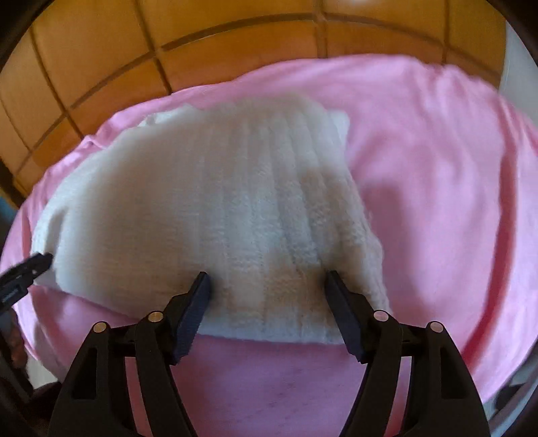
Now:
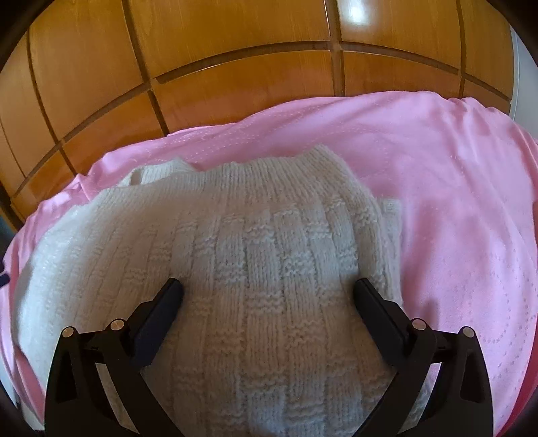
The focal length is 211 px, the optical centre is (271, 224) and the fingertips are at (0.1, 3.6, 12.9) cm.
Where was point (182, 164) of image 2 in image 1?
[191, 108]
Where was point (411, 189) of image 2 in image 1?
[374, 129]
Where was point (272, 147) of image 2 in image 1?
[262, 97]
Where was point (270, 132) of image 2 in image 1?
[260, 87]
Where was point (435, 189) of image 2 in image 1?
[394, 129]
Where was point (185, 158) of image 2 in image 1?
[192, 104]
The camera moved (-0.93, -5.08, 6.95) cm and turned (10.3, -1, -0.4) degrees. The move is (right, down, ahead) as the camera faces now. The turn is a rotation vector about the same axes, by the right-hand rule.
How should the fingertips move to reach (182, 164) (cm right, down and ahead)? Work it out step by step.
Same point in image 1: (191, 108)
Lens distortion: too large to triangulate
Depth by eye: about 22.0 cm
Right of the camera: about -10.2 cm
Down from the camera: about -6.9 cm
Offset = (right, down, depth) - fingertips = (-10.2, -6.9, 22.0) - (0.1, 3.6, 12.9) = (-10.3, -10.5, 9.1) cm
Would closing now pinch that exact spot? no
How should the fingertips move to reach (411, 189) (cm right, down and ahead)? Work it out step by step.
Same point in image 1: (374, 129)
Lens distortion: too large to triangulate
Depth by eye: about 17.4 cm
Right of the camera: about 14.0 cm
Down from the camera: about -3.5 cm
Offset = (right, down, depth) - fingertips = (14.0, -3.5, 17.4) - (0.1, 3.6, 12.9) = (13.9, -7.1, 4.5) cm
Would closing now pinch that exact spot? no
